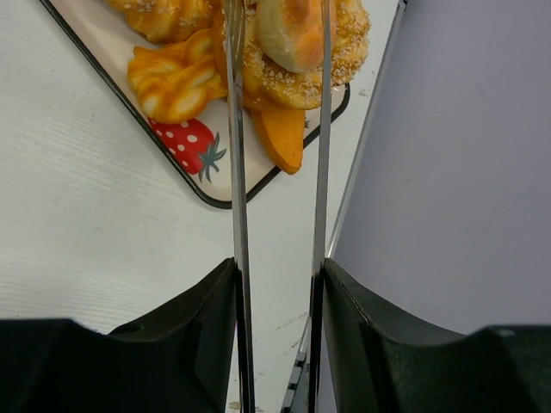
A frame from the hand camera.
Depth to the pale round bun at [293, 34], please. In cm, please. A rough figure will do. -> 21 cm
The point at [21, 170] or the point at [420, 120]: which one is nearer the camera? -> The point at [21, 170]
Estimate the depth separation of the point at [29, 121] relative to the point at [448, 384]. In cm, please. A rough figure will do. -> 23 cm
Which is closer to the camera if you compare the tray at [103, 47] and the point at [394, 290]? -> The tray at [103, 47]
Give the 3D distance separating the tray at [103, 47] and the point at [448, 384]. In cm, please. A rough figure will do. -> 36 cm
Guess how far the point at [27, 282] is from the lens. In cm, please. A rough figure will do. -> 27 cm
how far is the pale round bun at [293, 34] from the point at [21, 170] in real life
In cm, please. A rough figure will do. -> 24 cm
The point at [375, 213] — depth? In cm, please. A rough figure will do. -> 47 cm
